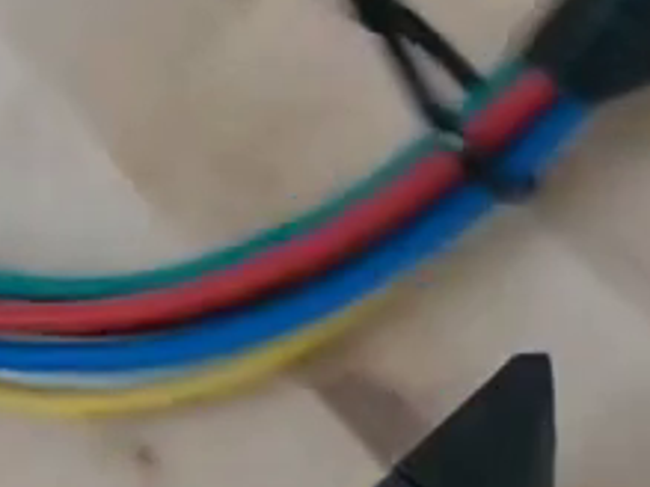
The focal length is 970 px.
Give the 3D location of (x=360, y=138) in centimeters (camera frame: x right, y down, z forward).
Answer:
(0.6, -1.7, 15.7)

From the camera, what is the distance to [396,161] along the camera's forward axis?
0.149 meters

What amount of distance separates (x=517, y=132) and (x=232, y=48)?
0.058 m

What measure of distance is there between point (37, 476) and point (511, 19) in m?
0.108

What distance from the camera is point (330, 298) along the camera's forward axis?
0.150 meters

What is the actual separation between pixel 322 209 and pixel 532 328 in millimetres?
38

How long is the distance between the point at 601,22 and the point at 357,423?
0.069 meters

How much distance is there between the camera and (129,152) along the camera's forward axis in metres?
0.177

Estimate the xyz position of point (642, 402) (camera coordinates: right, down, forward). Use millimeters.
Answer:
(44, 22, 130)

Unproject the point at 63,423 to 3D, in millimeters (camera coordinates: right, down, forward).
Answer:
(-41, 30, 173)

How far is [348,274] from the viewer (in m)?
0.148

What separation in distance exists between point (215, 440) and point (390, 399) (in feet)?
0.099

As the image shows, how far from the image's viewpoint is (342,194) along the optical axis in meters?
0.155

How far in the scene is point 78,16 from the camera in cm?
18.7

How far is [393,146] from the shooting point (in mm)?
155

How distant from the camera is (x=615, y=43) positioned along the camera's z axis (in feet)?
0.422

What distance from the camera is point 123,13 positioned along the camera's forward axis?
183mm
